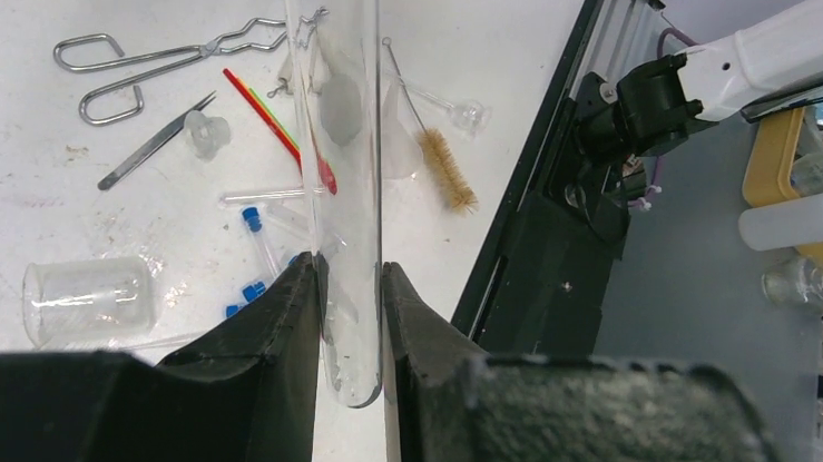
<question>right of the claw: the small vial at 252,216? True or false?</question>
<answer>false</answer>
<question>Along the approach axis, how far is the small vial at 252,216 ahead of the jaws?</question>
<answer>Approx. 17.0 centimetres.</answer>
